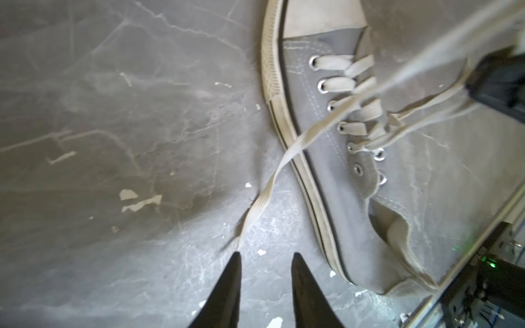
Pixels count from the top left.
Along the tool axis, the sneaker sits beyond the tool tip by 4.1 centimeters.
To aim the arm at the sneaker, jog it 7.1 centimeters to the right and 1.1 centimeters up.
